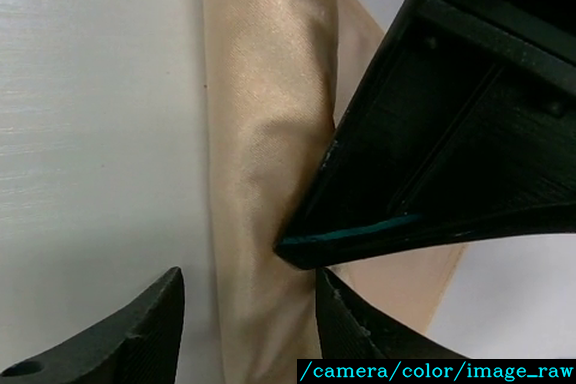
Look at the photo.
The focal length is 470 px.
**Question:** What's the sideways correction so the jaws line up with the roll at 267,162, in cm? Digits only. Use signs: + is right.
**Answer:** 0.6

